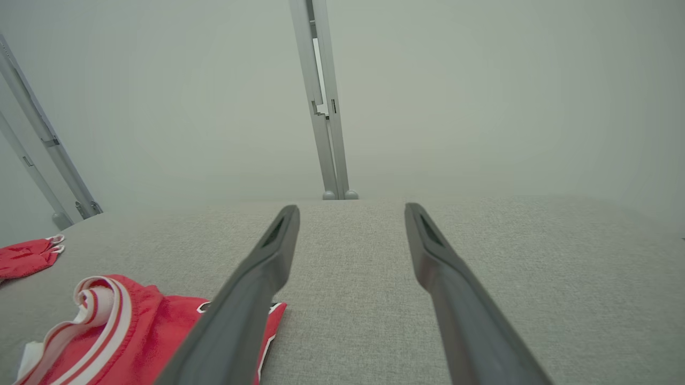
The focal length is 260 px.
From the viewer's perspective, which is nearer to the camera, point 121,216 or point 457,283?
point 457,283

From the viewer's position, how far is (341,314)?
0.823 feet

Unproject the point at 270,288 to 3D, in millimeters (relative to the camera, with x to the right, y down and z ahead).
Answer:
(-22, 29, 79)

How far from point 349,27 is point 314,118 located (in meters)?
0.228

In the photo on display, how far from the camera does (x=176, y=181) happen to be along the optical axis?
89.6 centimetres

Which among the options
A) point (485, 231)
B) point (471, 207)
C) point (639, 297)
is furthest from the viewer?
point (471, 207)

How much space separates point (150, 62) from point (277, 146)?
419 millimetres

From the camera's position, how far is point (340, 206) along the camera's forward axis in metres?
0.449

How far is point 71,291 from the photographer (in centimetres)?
32.8

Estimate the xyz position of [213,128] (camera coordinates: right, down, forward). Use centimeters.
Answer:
(-38.0, -18.5, 77.3)

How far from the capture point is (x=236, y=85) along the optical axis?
2.300ft

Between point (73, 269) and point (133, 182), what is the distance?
68.8 centimetres

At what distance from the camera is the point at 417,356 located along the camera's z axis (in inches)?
8.19

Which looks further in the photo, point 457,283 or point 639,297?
point 639,297

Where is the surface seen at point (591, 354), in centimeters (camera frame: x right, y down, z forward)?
(18.7, 12.4, 19.0)

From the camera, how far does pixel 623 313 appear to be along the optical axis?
0.706 ft

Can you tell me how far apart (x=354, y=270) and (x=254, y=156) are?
597mm

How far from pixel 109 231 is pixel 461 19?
80.5 cm

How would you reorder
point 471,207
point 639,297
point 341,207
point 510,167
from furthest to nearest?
point 510,167 > point 341,207 > point 471,207 > point 639,297

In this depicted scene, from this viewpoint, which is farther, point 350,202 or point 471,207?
point 350,202

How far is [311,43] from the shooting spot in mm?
625

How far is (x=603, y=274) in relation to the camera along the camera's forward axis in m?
0.255

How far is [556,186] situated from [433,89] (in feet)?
1.305
